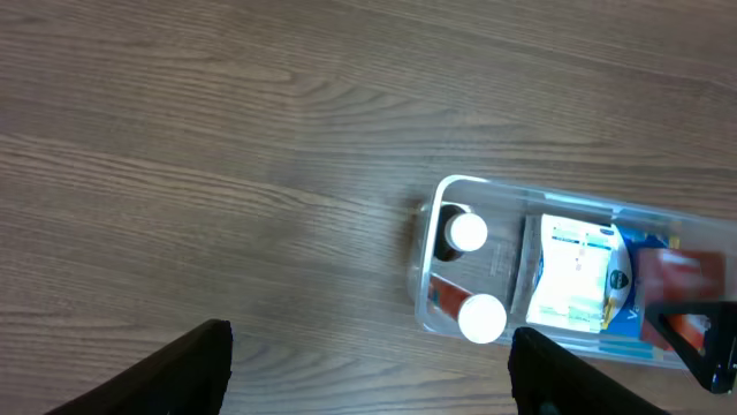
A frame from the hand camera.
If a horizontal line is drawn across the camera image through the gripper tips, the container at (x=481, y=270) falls above it.
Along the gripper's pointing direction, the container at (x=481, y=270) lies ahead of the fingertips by 0.265 m.
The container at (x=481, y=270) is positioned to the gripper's right.
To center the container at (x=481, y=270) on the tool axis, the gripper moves 0.121 m to the right and 0.166 m down.
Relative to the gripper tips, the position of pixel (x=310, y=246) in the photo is higher.
